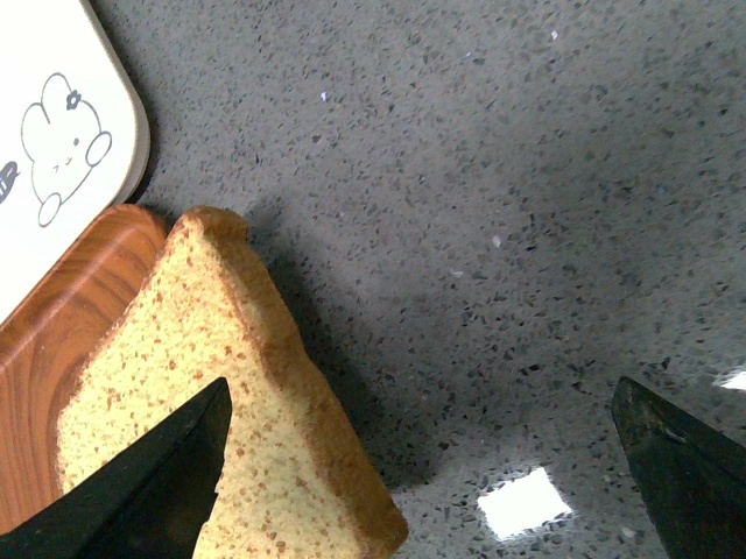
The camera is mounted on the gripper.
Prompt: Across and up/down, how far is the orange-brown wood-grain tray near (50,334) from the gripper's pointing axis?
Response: left by 17.0 cm; down by 6.7 cm

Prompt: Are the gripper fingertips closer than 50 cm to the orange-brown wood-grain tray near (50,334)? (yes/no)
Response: yes

